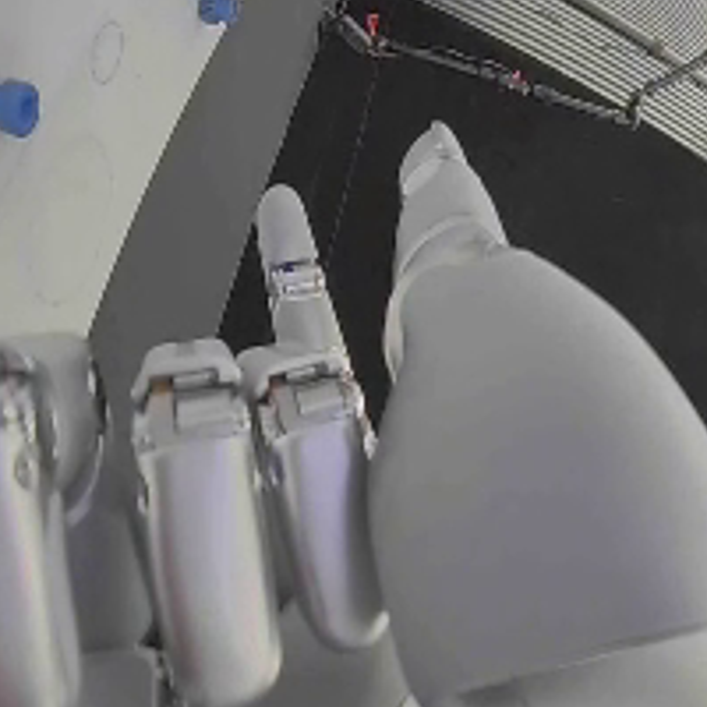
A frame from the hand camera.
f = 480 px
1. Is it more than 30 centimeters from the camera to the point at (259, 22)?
Yep.
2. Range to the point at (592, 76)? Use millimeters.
Approximately 922 millimeters.
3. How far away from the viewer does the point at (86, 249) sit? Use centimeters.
Approximately 22.9 centimeters.
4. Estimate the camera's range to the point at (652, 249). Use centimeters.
Approximately 88.6 centimeters.
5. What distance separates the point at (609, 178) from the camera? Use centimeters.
Approximately 90.2 centimeters.
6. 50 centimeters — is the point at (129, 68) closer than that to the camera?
Yep.
